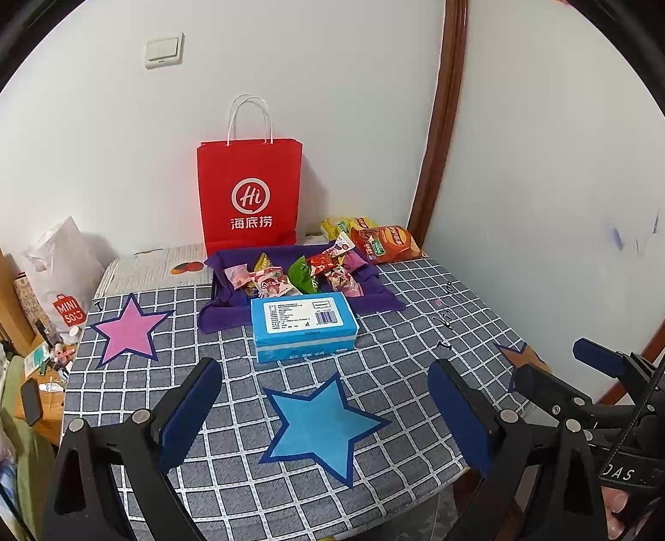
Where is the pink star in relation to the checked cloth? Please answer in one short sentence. The pink star is on top of the checked cloth, towards its left side.
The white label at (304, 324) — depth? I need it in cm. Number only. 37.4
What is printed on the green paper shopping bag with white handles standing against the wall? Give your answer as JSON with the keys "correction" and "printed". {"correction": "The paper shopping bag is red, not green.", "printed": "A white circular logo reading 'Hi' with white Chinese characters below it"}
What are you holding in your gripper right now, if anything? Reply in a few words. Nothing; the gripper is empty.
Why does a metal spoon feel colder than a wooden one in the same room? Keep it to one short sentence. Metal conducts heat away from your hand faster than wood does.
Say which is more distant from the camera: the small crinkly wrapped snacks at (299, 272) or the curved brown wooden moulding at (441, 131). curved brown wooden moulding
